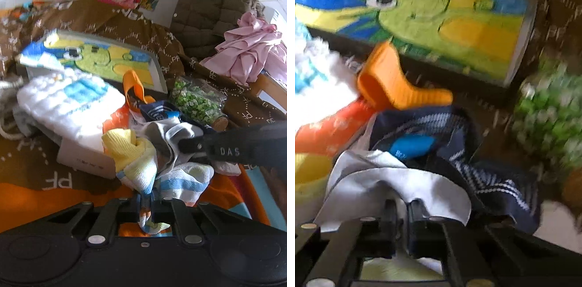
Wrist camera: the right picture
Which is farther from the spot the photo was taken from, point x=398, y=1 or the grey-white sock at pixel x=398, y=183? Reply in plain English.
I'd go with point x=398, y=1.
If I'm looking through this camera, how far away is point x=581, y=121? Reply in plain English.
Roughly 0.217 m from the viewpoint.
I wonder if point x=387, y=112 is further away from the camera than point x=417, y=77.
nope
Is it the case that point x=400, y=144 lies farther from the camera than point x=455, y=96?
nope
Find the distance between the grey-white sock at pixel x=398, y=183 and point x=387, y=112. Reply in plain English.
About 0.084 m.
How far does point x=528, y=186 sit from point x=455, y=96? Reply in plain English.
Roughly 0.147 m.
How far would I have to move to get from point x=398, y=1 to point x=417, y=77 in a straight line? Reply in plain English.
About 0.196 m apart.
